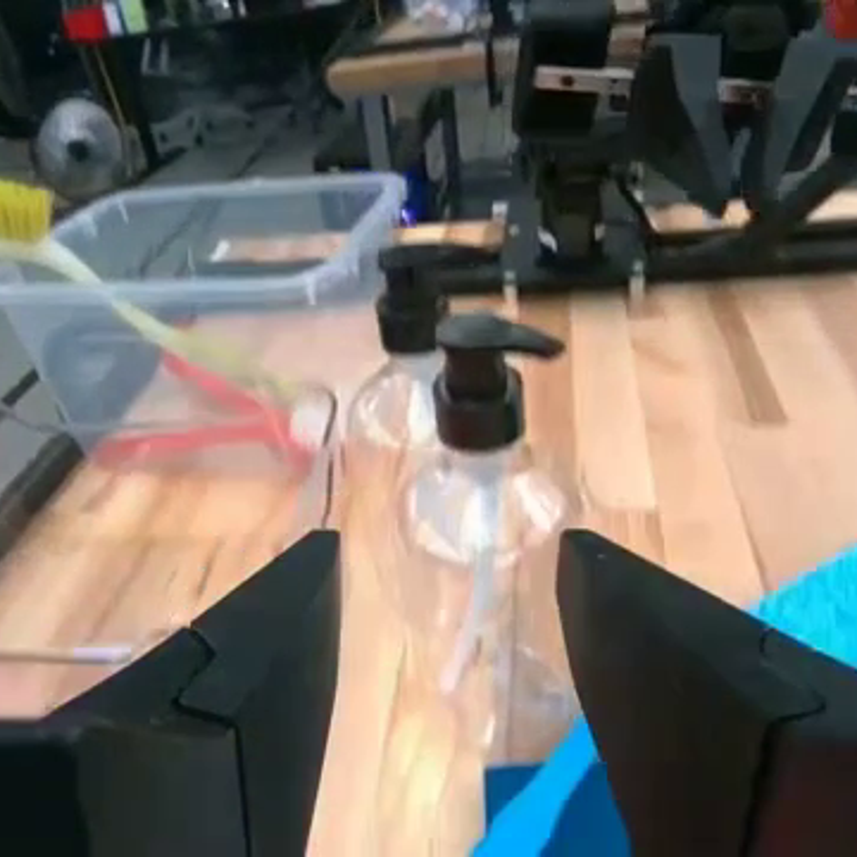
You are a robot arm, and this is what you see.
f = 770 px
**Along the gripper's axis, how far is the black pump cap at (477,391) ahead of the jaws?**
5.5in more.

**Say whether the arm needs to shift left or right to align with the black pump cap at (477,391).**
Right.

